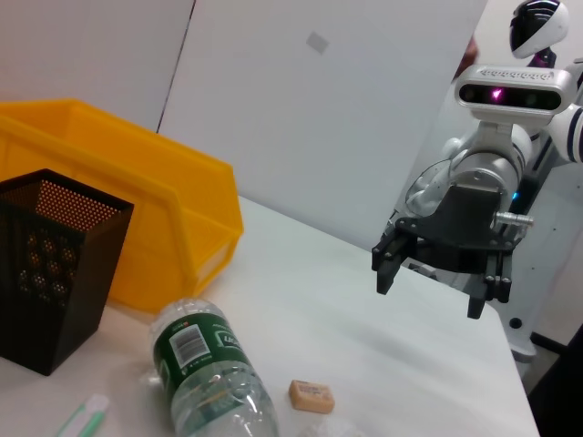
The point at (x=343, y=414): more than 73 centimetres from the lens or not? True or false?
false
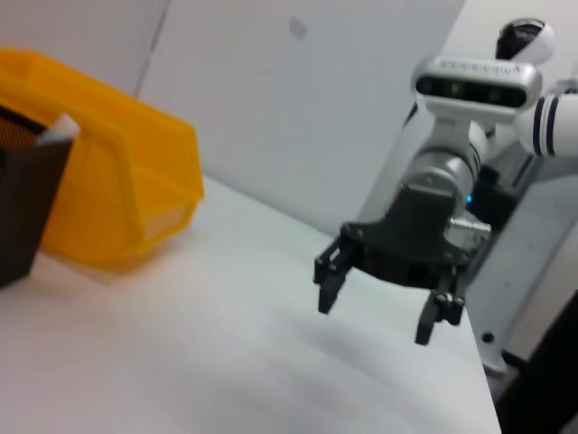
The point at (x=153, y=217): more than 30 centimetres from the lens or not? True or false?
true
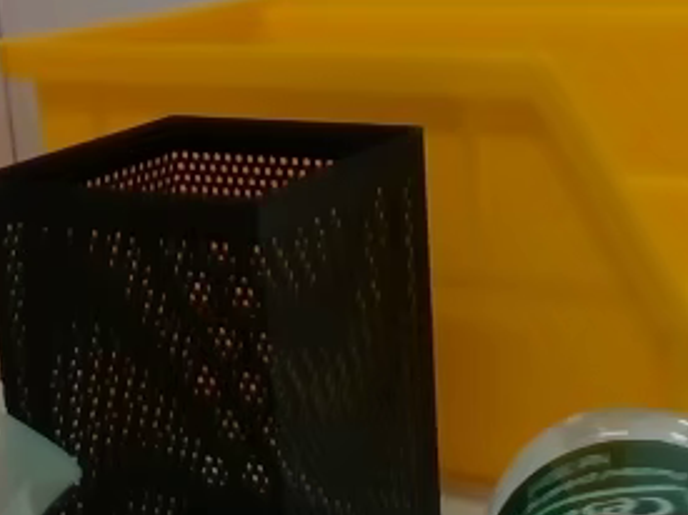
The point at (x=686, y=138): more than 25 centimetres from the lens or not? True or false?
true
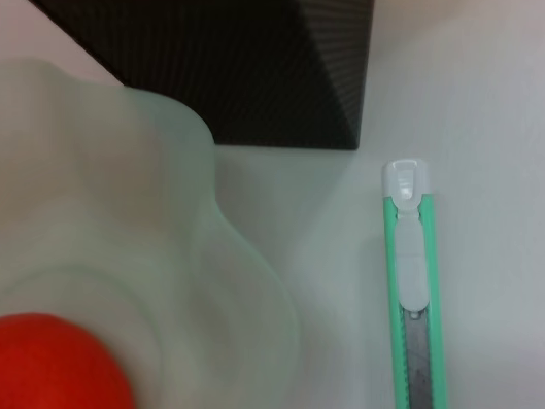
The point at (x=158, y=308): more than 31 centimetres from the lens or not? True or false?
false
